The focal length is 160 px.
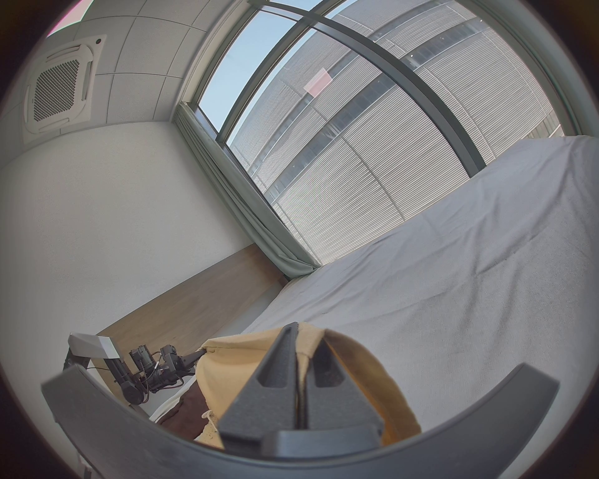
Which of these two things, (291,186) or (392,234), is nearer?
(392,234)

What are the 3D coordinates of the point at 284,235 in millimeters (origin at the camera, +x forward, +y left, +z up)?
(1286, 114, 31)

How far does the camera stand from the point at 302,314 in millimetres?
648

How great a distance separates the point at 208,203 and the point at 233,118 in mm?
884

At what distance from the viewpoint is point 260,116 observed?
3.967ft

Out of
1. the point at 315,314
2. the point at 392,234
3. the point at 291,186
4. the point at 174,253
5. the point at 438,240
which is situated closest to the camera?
the point at 438,240

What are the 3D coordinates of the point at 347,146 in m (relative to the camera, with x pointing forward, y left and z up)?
(0.971, -0.329, 0.620)

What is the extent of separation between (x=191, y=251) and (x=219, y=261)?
22.5cm

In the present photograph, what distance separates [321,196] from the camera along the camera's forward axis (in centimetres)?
117.8

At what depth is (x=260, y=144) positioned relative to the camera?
1308mm

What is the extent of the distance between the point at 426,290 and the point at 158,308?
1.221m

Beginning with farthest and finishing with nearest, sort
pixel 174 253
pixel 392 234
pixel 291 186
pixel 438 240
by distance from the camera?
1. pixel 291 186
2. pixel 174 253
3. pixel 392 234
4. pixel 438 240

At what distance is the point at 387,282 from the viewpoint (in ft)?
1.512

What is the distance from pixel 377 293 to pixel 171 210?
4.797 ft

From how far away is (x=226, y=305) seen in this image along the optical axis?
0.999m

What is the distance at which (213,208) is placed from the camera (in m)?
1.363

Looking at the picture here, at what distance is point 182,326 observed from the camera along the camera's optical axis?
0.751 metres

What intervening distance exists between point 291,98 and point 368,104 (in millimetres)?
603

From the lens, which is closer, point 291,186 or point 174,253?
point 174,253

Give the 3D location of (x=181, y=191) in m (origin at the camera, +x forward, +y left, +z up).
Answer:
(1.217, 1.038, 0.427)

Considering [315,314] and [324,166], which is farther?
[324,166]

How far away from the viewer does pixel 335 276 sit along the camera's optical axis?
84.0 cm

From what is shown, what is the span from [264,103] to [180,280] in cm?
156.1
